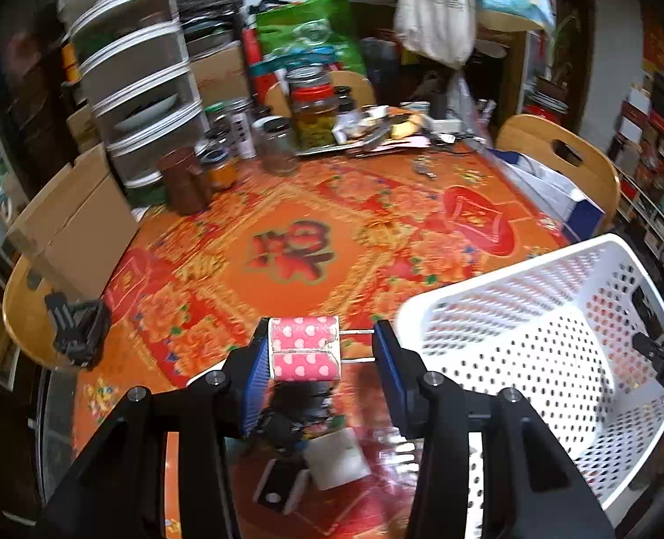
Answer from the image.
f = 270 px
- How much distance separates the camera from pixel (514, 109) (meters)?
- 1.504 m from the camera.
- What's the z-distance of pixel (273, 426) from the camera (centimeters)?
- About 20.5 cm from the camera.
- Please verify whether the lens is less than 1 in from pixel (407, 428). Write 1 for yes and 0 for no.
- 0
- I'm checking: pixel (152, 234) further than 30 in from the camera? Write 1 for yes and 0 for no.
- 0
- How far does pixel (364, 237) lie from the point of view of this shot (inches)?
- That's 15.5 in.
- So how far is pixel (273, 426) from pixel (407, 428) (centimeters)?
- Approximately 18.1 cm.
